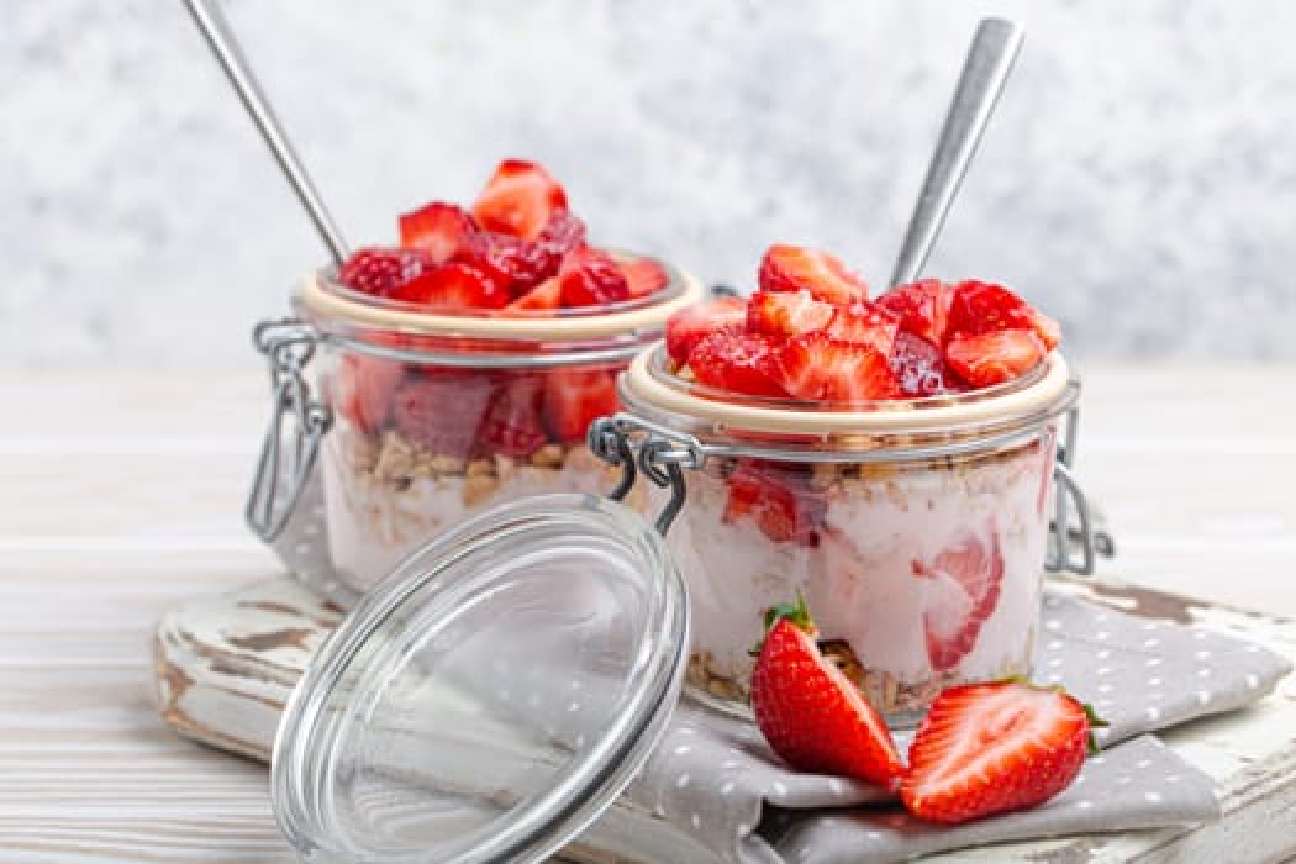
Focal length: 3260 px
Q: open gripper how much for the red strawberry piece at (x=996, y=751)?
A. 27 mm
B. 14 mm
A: A. 27 mm
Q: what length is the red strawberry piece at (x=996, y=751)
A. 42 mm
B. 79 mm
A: A. 42 mm
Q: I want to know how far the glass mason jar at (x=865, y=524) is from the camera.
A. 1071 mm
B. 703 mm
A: B. 703 mm
